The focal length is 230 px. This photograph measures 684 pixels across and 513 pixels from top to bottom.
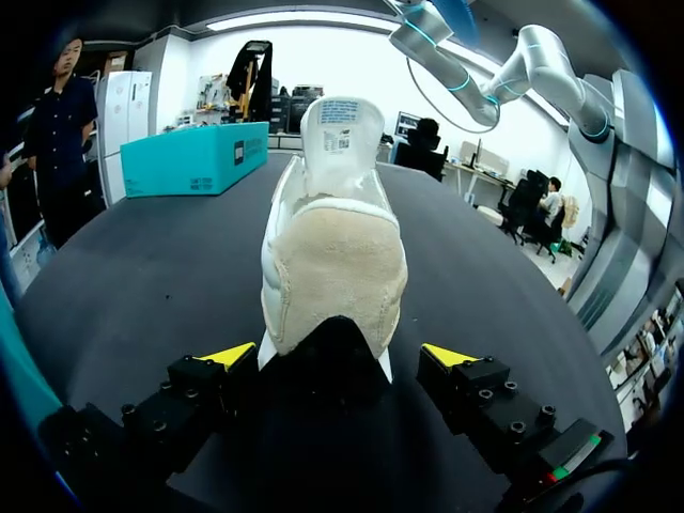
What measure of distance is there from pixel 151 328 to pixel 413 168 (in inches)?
81.96

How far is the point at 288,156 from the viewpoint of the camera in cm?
79.2

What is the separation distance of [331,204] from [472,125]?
374.7 centimetres

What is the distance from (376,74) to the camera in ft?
7.180

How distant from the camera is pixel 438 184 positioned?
76.5 cm

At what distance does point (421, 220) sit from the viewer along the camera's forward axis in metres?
0.407

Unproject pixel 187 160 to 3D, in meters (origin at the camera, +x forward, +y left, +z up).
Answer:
(0.333, 0.296, 0.197)

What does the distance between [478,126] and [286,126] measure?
277.7 cm

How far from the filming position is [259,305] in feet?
0.612

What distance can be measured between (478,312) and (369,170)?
0.626 feet

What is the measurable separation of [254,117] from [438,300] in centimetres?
256.4

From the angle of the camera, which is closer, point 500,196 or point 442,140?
point 442,140

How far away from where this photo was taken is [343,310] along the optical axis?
0.086 m

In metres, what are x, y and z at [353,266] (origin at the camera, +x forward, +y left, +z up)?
(0.083, -0.005, -0.002)

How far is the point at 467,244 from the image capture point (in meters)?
0.358

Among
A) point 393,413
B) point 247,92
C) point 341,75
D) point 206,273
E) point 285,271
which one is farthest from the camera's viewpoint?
point 341,75

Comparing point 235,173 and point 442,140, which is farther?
point 442,140

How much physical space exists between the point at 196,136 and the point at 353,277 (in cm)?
42.3

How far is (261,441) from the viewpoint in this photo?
9.6 cm

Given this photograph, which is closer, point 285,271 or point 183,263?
point 285,271

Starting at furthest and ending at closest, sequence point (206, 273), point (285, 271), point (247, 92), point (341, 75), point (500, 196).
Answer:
point (500, 196) → point (341, 75) → point (247, 92) → point (206, 273) → point (285, 271)

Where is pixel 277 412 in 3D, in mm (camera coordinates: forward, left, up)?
(115, 39, -94)

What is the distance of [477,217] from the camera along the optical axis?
0.512m
